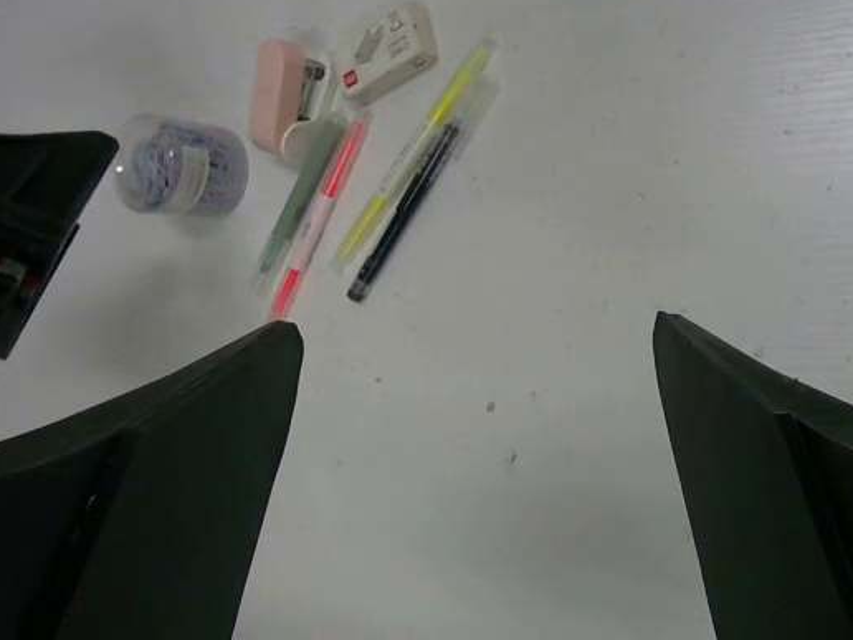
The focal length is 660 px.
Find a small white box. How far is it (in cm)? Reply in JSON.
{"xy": [381, 60], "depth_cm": 34.1}
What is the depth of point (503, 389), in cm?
32.1
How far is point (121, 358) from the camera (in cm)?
46.5
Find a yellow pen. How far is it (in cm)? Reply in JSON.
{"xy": [399, 176], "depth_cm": 34.4}
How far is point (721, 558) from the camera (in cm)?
10.7
